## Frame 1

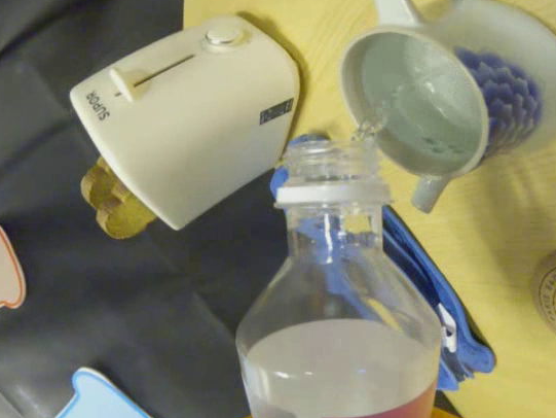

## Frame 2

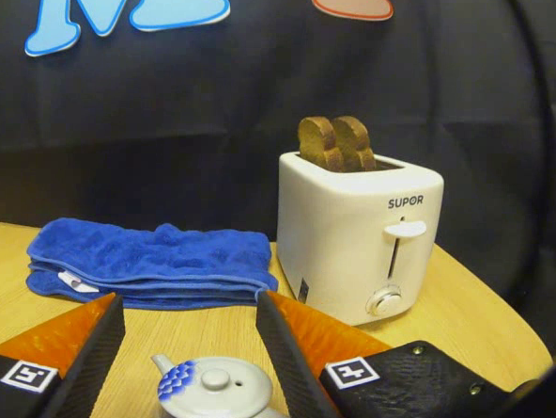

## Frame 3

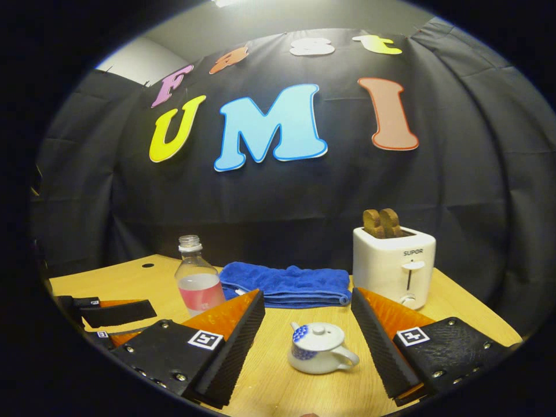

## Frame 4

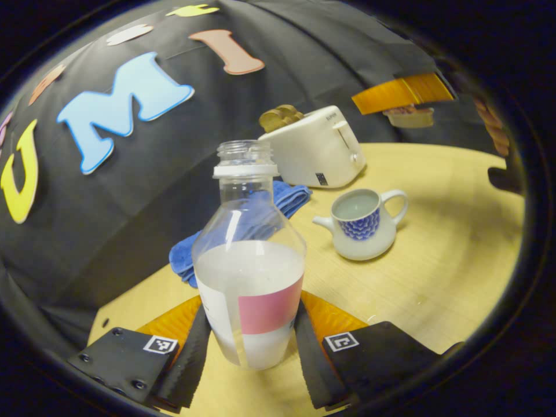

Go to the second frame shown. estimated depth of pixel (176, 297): 29.9 centimetres
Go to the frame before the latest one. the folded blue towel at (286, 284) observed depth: 38.9 centimetres
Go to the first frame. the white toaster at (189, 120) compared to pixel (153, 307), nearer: The white toaster at (189, 120)
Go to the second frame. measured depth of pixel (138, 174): 40.9 centimetres
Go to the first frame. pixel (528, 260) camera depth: 18.6 centimetres
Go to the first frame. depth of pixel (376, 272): 8.2 centimetres
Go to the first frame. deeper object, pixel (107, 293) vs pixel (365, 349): Pixel (107, 293)
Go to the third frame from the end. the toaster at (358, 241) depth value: 23.5 centimetres
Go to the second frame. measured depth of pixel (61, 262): 28.7 centimetres
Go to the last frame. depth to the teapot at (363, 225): 19.0 centimetres
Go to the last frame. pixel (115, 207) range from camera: 33.0 centimetres
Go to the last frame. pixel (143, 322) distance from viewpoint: 25.9 centimetres
